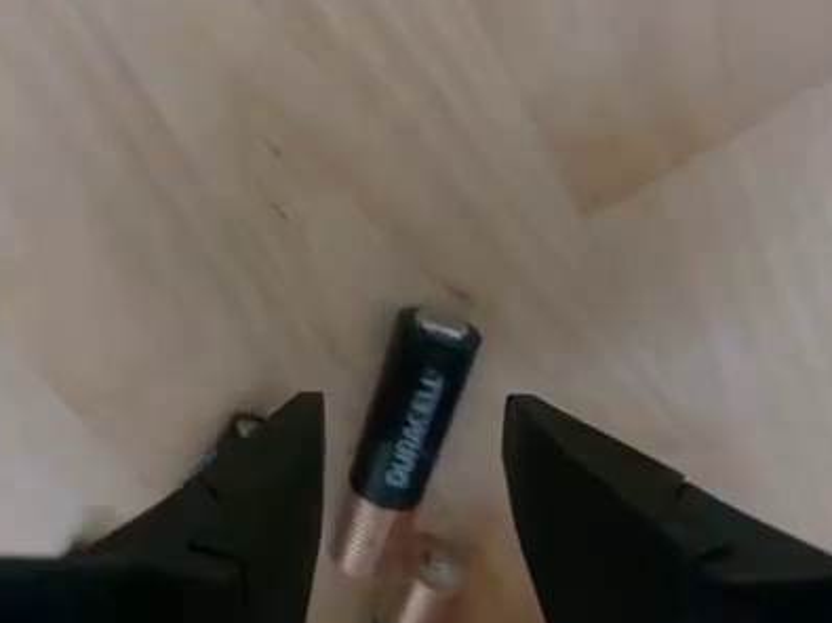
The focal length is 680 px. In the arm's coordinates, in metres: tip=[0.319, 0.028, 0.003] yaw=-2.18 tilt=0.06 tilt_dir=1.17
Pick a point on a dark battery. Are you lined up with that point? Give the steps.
Dark battery: at (407, 434)
Spot straight below the gripper: (422, 411)
Error right in the picture ≈ -0.002 m
Error up in the picture ≈ -0.005 m
Picture right, in the arm's axes = (cos(yaw), sin(yaw)) = (cos(-2.18), sin(-2.18)) = (-0.572, -0.820)
Picture up, in the arm's axes = (-sin(yaw), cos(yaw)) = (0.820, -0.572)
Move = error right × picture right + error up × picture up = -0.002 × (-0.572, -0.820) + (-0.005) × (0.820, -0.572) = (-0.003, 0.004) m
Goal = tip + move = (0.319, 0.028) + (-0.003, 0.004) = (0.316, 0.032) m
Distance to move = √((-0.003)² + 0.004²) = 0.005 m
Lined up (within 0.02 m)? 0.005 < 0.02, so yes
